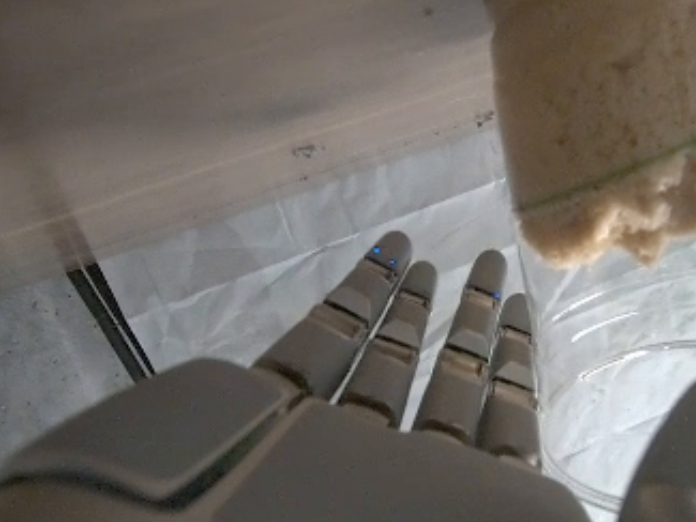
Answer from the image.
Prompt: Does pixel 356,206 appear closer to the camera than pixel 547,82 in this picture? Reply YES or NO.
Response: NO.

Prompt: In three-dimensional space, how far apart are pixel 80,50 and pixel 581,144 in m?
Response: 0.091

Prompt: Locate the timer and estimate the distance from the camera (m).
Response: Not in the image.

Prompt: Locate the sugar cup with one point.
Response: 637,157

